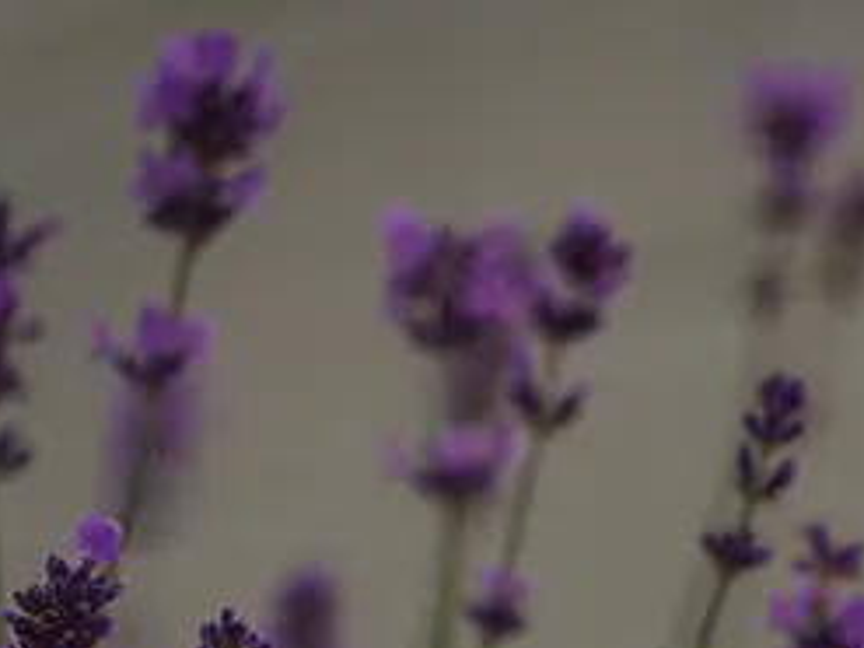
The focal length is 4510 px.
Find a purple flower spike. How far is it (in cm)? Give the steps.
Location: (204, 134)
Edges: (187, 243), (222, 33)
Span in the image = √((222 − 187)² + (243 − 33)²) = 213 px
Actual span ≈ 4.0 cm
Distance from the camera = focal length × actual span ÷ span in the image = 4510 × 4.0 ÷ 213 = 84.7 cm
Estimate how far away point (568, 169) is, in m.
1.340
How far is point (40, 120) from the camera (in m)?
1.326
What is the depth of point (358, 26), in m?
1.335
